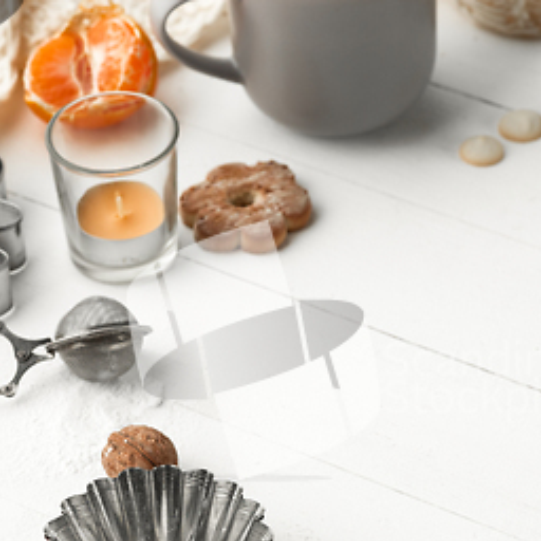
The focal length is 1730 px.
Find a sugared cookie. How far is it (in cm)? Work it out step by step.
Pixel: (246, 208)
Edges: (182, 214), (309, 199)
Size in the image = √((309 − 182)² + (214 − 199)²) = 128 px
True size ≈ 5.4 cm
Depth = focal length × true size / size in the image = 1730 × 5.4 / 128 = 73.0 cm
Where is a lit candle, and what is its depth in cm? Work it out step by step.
Pixel: (121, 210)
Edges: (77, 212), (163, 208)
Size in the image = √((163 − 77)² + (212 − 208)²) = 86 px
True size ≈ 3.6 cm
Depth = focal length × true size / size in the image = 1730 × 3.6 / 86 = 72.4 cm
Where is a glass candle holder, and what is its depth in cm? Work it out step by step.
Pixel: (117, 182)
Edges: (108, 94), (125, 280)
Size in the image = √((125 − 108)² + (280 − 94)²) = 187 px
True size ≈ 7.7 cm
Depth = focal length × true size / size in the image = 1730 × 7.7 / 187 = 71.2 cm
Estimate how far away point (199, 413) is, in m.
0.670
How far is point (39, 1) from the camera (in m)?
0.802
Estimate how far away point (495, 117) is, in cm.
79.1
